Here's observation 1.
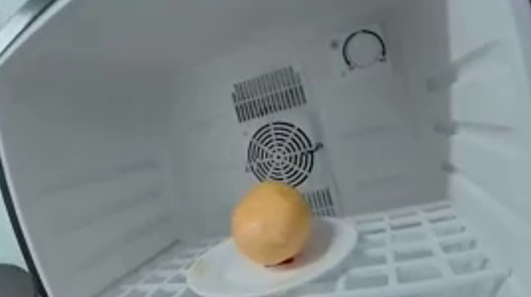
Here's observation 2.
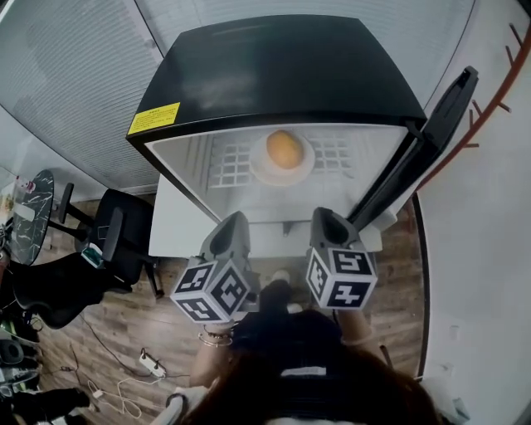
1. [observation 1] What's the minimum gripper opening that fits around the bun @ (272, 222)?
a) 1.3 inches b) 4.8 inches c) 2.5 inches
c) 2.5 inches
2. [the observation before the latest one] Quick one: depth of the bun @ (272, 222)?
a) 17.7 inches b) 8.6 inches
b) 8.6 inches
